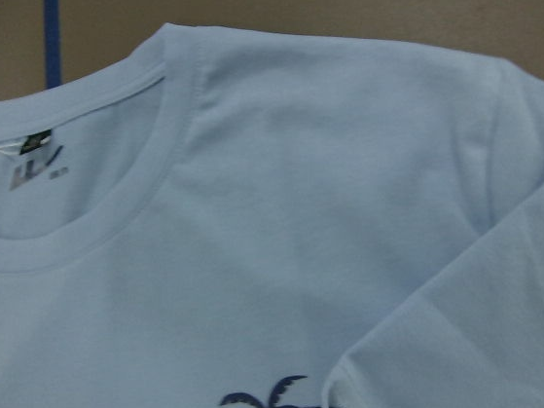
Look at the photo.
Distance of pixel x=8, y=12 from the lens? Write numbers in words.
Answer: twenty-seven centimetres
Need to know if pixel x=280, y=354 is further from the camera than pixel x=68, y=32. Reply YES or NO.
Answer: NO
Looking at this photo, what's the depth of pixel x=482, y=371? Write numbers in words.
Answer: seventeen centimetres
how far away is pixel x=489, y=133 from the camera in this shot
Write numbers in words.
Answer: nineteen centimetres
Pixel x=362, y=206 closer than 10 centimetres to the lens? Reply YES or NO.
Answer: NO
